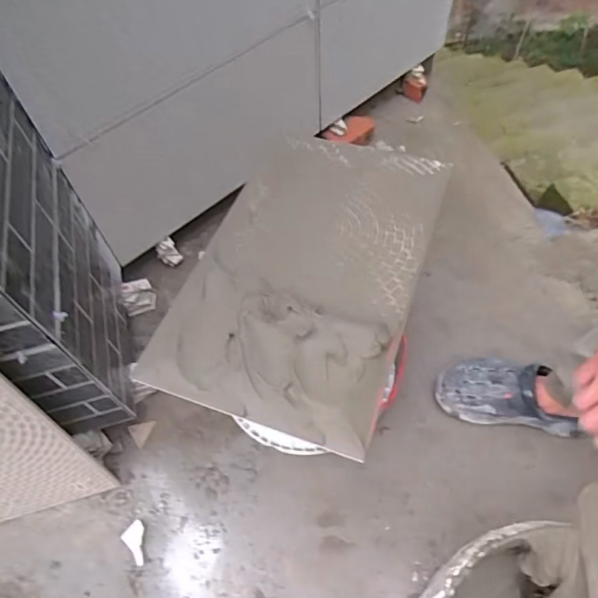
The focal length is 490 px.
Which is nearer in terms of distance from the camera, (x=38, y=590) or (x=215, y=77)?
(x=38, y=590)

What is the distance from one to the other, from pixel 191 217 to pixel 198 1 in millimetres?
425

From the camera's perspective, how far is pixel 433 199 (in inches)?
28.37

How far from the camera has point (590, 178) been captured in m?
2.056

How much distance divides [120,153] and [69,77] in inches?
6.00

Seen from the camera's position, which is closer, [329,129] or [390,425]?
[390,425]

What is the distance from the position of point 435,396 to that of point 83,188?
0.745 metres

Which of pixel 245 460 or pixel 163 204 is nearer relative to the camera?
pixel 245 460

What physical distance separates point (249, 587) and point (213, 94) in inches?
34.01

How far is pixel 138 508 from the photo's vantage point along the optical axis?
84.3 cm

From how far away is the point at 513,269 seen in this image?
105.4cm

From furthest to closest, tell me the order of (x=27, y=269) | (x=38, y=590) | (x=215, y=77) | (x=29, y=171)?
1. (x=215, y=77)
2. (x=38, y=590)
3. (x=29, y=171)
4. (x=27, y=269)

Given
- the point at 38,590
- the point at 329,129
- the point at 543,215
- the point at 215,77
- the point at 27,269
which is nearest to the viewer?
the point at 27,269

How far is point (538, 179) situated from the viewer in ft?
7.421

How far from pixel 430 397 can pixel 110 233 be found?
70.6 centimetres

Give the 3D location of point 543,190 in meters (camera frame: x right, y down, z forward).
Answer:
(1.124, -0.501, 2.235)

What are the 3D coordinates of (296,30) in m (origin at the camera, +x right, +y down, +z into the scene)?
(-0.005, -0.533, 0.964)

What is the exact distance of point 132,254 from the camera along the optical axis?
1.049 meters

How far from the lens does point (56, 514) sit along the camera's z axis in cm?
84.5

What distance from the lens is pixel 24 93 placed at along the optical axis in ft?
2.309

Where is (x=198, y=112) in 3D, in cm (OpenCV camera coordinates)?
(-19.1, -35.2, 91.9)

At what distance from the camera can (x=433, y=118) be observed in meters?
1.331

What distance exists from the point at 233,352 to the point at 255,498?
1.229 ft
